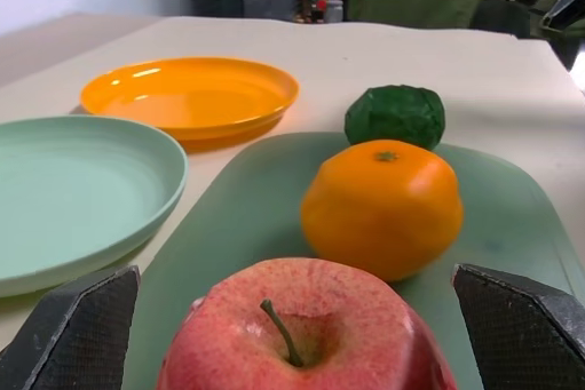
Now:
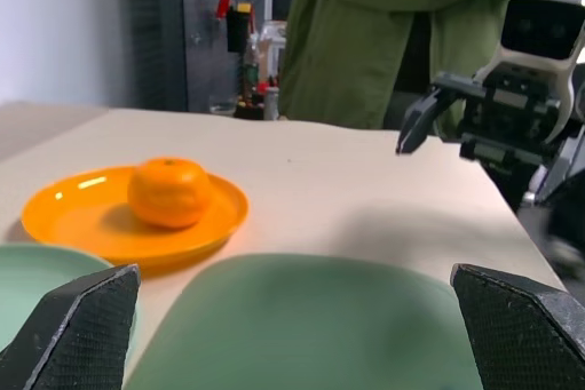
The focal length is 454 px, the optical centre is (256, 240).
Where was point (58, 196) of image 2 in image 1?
[115, 82]
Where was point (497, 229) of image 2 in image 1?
[565, 115]
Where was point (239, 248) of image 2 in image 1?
[287, 127]
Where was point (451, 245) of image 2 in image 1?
[512, 128]
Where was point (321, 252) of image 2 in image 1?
hidden
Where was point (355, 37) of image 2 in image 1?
out of view
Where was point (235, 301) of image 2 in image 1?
[281, 167]
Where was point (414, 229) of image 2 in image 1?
[474, 114]
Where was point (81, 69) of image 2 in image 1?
out of view
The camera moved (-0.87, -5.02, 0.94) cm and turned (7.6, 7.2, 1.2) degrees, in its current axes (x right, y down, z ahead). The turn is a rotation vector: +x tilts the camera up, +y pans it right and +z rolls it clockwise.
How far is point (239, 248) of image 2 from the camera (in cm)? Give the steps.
Match in image 1: (287, 127)
Lens distortion: small
Corrected for the turn = (287, 127) rotated by (-7.6, -7.2, -1.2) degrees = (228, 189)
Disparity in y = 189 − 248 = -59 px
Pixels from centre = 189 − 240 = -51 px
Depth = (focal length × move down − pixels from centre × move ahead) ÷ disparity = (454 × (-5.02) − (-51) × 0.94) ÷ (-59) = (-2279.08 − (-47.94)) ÷ (-59) = -2231.14 ÷ (-59) = 37.8 cm
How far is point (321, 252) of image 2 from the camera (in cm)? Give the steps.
Match in image 1: hidden, so can't triangulate
Depth ≈ 37.4 cm
